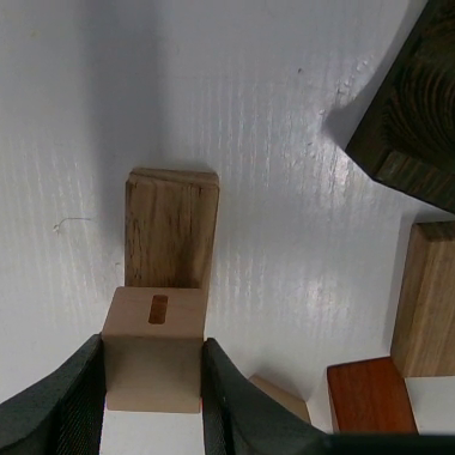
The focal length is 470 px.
If the jaws kept going straight ahead, would they pass within 51 millimeters of the tan bar? Answer: yes
Would a 30 millimeters advance of the TCP along its approach vector fall short of the dark brown arch? Answer: yes
How far is the reddish-brown block from the end effector fingertips? Report lengths in mm. Answer: 102
Lateral offset direction of the dark brown arch relative to the TCP: left or right? Answer: right
Q: lateral offset of the light tan cube from the end effector's fingertips. Report lengths in mm. Positive means right. Answer: 1
what's the forward distance to the tan bar from the fingertips along the gripper's pointing direction
Report lengths in mm. Answer: 31
